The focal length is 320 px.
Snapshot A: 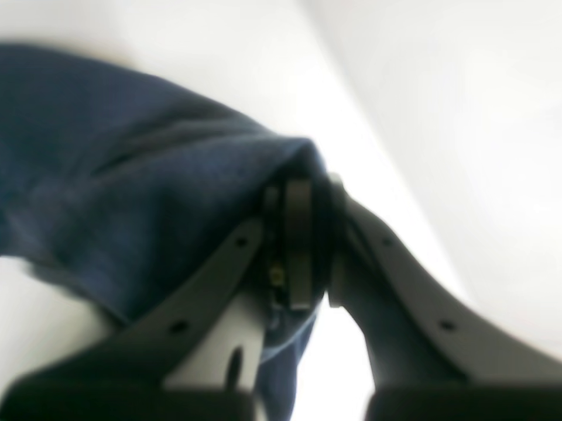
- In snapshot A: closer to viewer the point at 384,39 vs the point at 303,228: The point at 303,228.
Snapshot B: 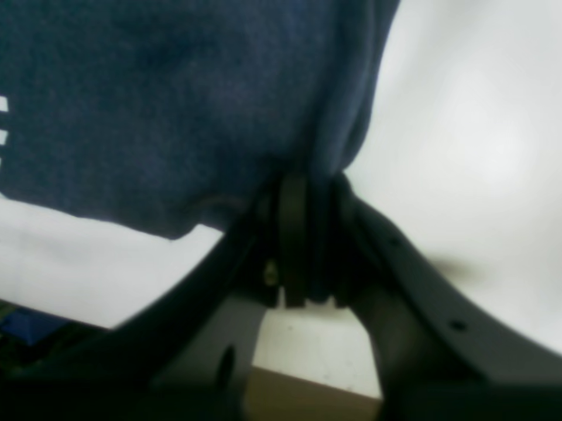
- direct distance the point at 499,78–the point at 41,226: 0.22 metres.
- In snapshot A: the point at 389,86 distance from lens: 0.49 metres.
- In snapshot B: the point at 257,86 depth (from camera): 0.12 metres.
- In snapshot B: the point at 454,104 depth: 0.12 metres.
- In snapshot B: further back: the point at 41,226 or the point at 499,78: The point at 41,226.
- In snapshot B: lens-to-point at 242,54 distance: 0.12 metres.
